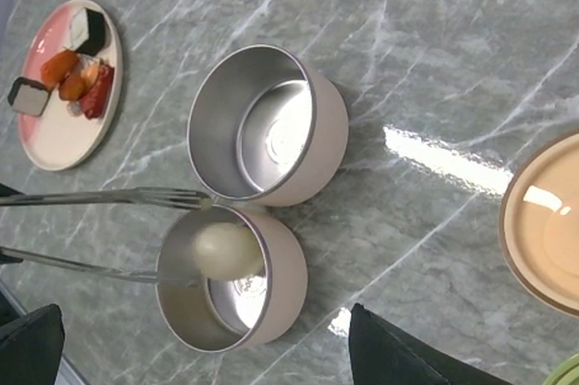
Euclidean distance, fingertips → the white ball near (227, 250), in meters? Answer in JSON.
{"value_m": 0.262}
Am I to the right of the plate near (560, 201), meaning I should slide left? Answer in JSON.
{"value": false}
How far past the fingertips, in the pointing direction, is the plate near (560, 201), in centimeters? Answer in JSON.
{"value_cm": 13.1}
